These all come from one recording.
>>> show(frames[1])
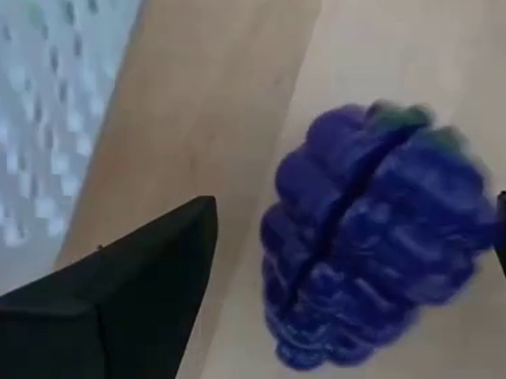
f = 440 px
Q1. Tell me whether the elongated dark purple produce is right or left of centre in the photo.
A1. right

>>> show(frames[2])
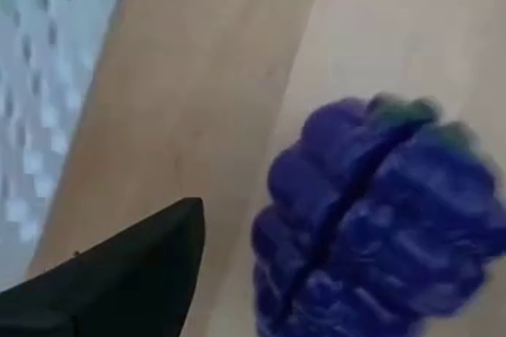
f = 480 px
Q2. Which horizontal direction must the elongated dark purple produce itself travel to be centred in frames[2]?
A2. left

